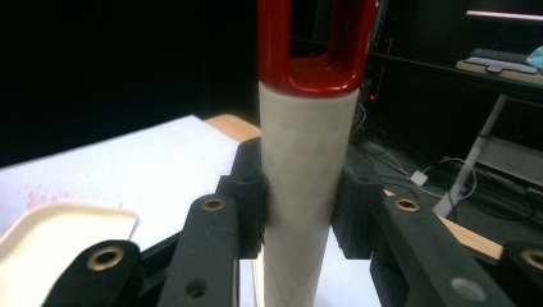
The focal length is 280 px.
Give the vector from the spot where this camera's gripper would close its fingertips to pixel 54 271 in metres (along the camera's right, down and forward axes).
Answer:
(-0.224, 0.111, 0.162)

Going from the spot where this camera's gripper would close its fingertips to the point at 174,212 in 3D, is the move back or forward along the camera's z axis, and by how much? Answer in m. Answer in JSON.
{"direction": "forward", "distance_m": 0.243}

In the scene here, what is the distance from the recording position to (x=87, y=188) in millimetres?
383

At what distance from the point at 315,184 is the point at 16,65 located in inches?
45.84

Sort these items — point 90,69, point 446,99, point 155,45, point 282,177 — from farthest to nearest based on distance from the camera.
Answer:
point 446,99 > point 155,45 > point 90,69 > point 282,177

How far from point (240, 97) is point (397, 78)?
99.1 cm

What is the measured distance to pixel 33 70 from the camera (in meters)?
0.897

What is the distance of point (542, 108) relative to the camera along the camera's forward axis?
1.156 m

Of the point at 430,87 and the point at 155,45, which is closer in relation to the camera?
the point at 155,45

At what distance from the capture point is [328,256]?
0.309 m

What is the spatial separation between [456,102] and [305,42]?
877 millimetres

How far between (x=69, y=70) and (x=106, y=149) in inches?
27.47

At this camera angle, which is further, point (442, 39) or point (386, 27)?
point (386, 27)

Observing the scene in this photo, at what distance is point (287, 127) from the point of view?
7.0 centimetres

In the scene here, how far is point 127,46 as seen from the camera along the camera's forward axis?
3.485 feet

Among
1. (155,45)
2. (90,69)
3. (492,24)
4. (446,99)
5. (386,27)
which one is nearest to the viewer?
(90,69)

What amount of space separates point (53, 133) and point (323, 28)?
4.010 feet

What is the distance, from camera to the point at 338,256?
0.310m

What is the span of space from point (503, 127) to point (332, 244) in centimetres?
140.2

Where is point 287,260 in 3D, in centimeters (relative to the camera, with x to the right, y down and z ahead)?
(0.6, 3.7, 9.5)

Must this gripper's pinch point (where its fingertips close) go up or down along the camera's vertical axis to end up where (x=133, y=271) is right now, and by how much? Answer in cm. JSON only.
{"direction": "down", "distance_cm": 1.7}

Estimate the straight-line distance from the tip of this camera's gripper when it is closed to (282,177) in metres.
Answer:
0.034

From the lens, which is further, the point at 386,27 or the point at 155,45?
the point at 386,27

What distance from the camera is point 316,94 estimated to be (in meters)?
0.065

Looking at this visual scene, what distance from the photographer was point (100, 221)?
0.331 metres

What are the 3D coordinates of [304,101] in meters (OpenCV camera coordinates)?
(0.008, -0.012, 0.066)

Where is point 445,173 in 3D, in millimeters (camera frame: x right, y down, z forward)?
(990, 114, 1574)
